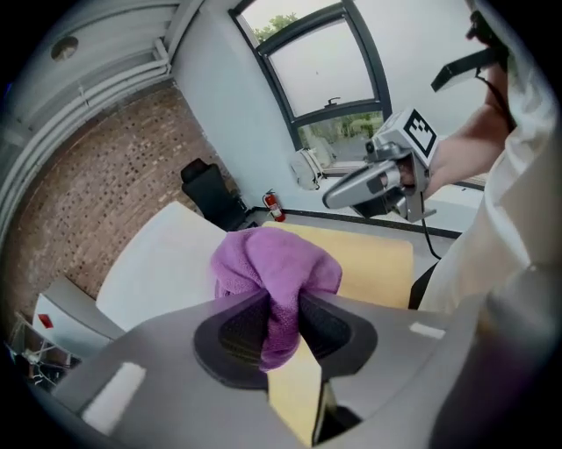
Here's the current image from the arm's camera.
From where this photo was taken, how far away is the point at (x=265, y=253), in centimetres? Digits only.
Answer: 10.3
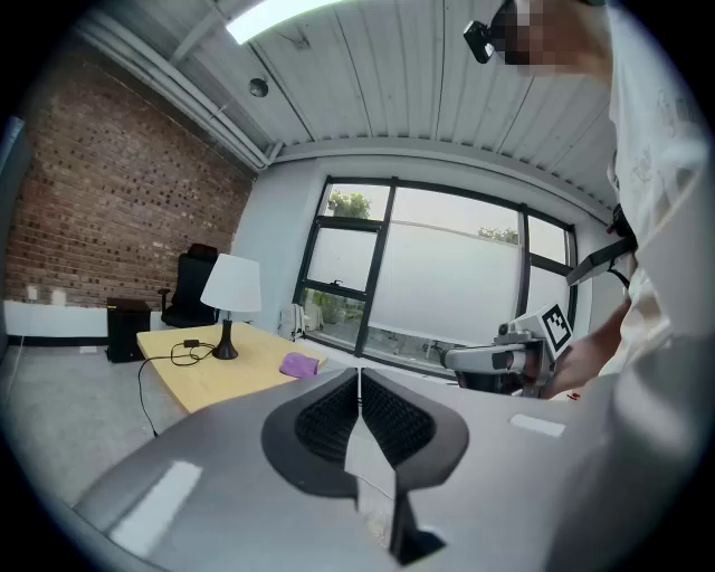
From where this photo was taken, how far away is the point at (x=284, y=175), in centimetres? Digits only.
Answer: 203.8
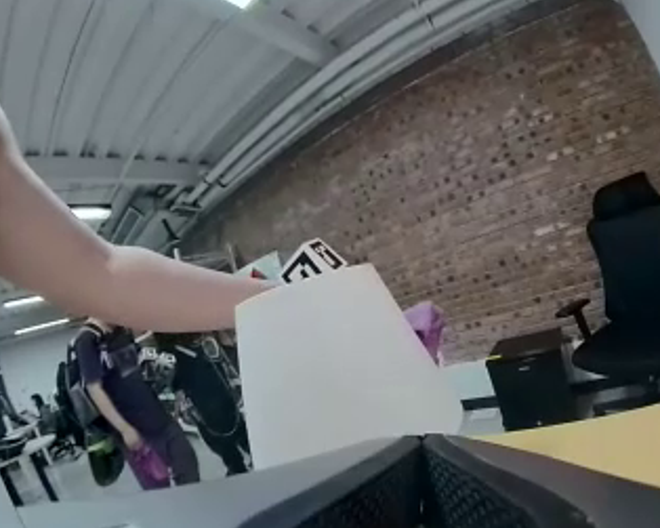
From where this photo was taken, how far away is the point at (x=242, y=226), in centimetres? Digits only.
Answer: 343.0
